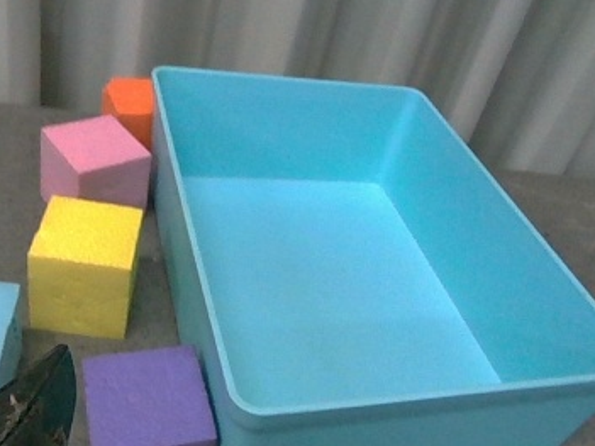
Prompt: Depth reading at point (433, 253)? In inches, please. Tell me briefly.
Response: Somewhere near 22in.

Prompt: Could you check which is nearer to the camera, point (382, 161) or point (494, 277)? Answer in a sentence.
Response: The closer one is point (494, 277).

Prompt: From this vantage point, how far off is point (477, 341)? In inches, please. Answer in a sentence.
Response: It's about 20in away.

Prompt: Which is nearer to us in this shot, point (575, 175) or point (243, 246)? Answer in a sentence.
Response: I'd say point (243, 246).

